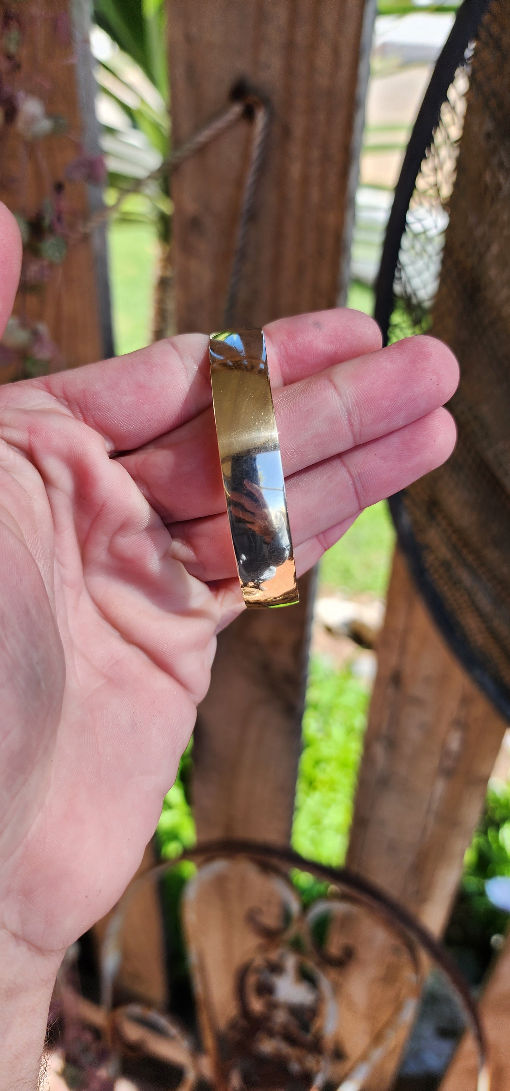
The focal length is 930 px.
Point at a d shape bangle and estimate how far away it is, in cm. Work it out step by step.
Location: (252, 467)
Endpoints: (233, 329), (272, 604)
Apparent span = √((272 − 233)² + (604 − 329)²) = 278 px
True span ≈ 6.5 cm
Distance from the camera = focal length × true span ÷ apparent span = 930 × 6.5 ÷ 278 = 21.7 cm
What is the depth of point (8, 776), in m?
0.21
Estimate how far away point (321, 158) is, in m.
0.27
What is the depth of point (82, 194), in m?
0.30
